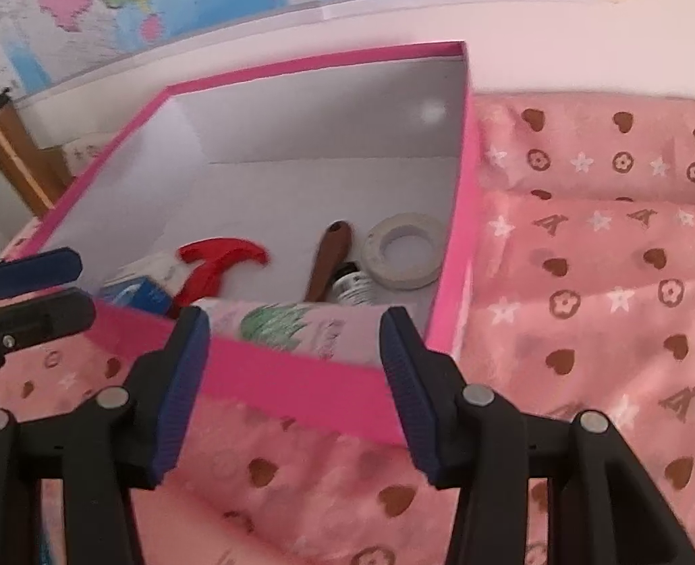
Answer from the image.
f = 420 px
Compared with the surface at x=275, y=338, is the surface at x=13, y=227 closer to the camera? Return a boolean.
False

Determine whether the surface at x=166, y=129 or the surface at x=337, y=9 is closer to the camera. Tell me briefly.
Looks like the surface at x=337, y=9.

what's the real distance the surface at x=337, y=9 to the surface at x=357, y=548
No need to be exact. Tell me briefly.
Estimated: 373mm.

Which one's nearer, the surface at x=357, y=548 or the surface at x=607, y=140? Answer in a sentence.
It looks like the surface at x=357, y=548 is nearer.

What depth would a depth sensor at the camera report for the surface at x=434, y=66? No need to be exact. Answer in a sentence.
The surface at x=434, y=66 sits about 269mm away.

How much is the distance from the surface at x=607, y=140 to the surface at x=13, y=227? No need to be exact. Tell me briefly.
Looks like 1540mm.

